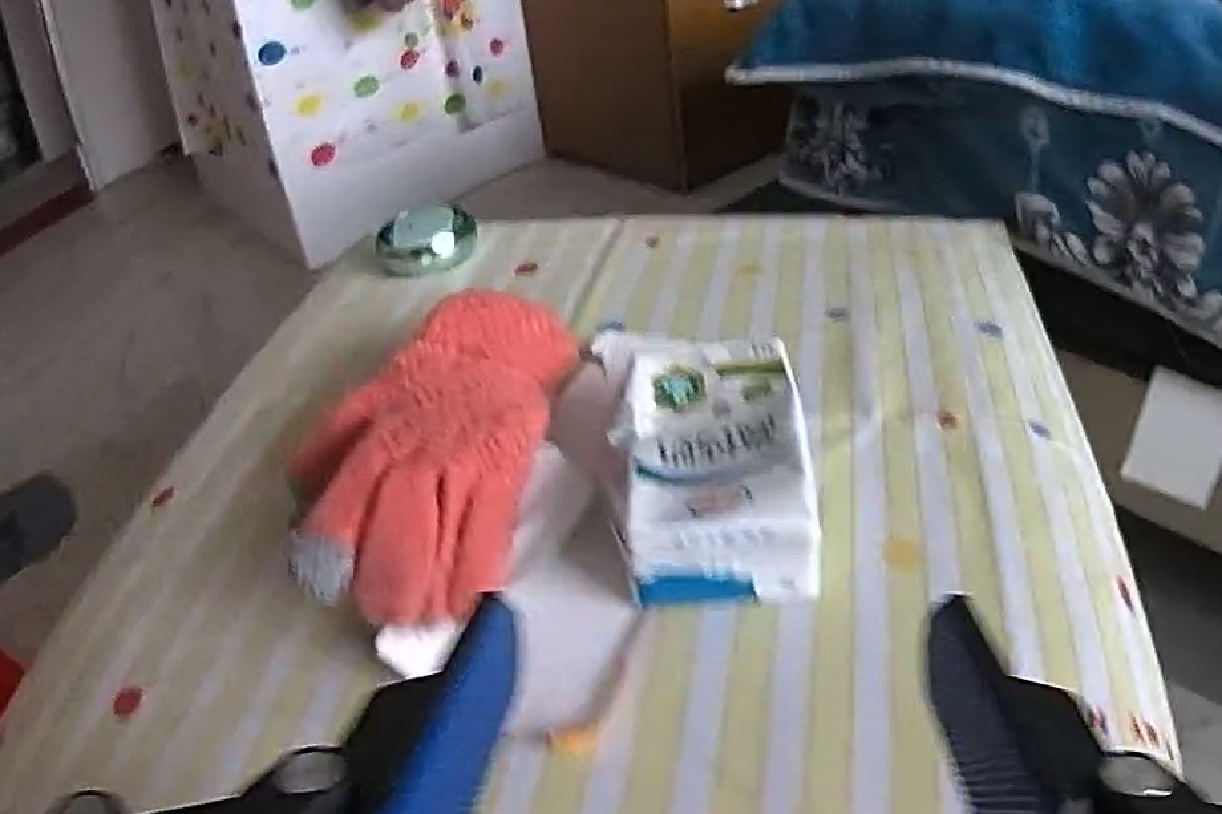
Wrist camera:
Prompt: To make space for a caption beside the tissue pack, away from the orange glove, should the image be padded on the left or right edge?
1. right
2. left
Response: 1

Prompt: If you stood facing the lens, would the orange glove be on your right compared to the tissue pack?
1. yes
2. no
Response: 1

